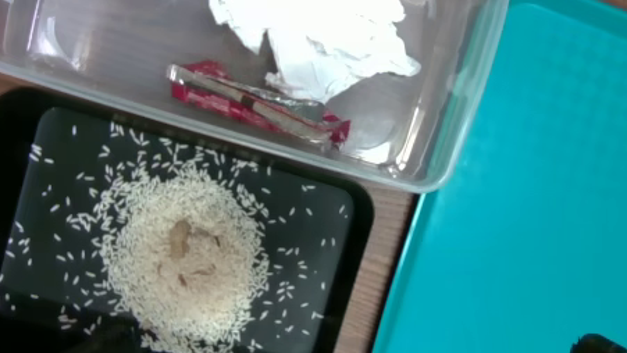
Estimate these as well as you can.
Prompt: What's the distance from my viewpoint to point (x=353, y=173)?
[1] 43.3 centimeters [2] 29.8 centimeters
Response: 2

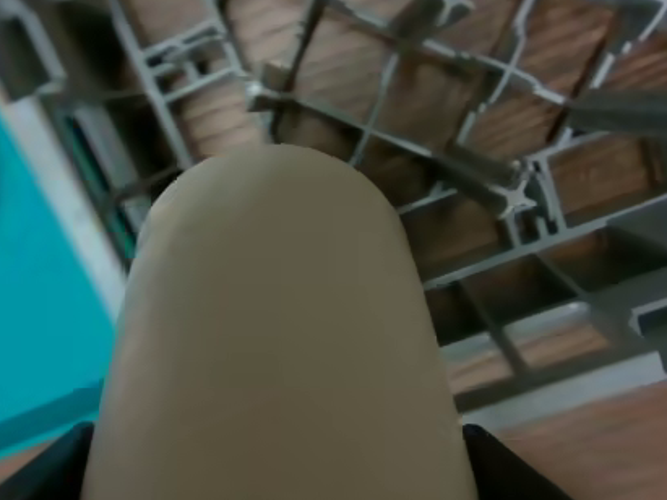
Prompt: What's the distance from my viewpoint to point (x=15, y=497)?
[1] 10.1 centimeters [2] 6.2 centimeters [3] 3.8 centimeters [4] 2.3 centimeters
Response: 2

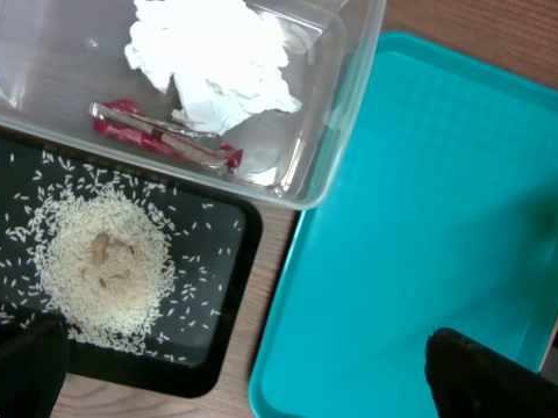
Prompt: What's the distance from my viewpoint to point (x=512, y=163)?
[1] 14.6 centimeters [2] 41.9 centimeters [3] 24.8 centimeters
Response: 2

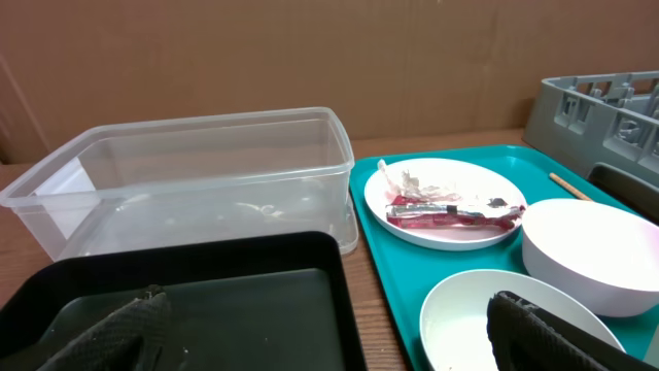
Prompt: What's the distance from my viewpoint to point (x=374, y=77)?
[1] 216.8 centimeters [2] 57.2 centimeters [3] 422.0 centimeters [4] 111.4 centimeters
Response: 2

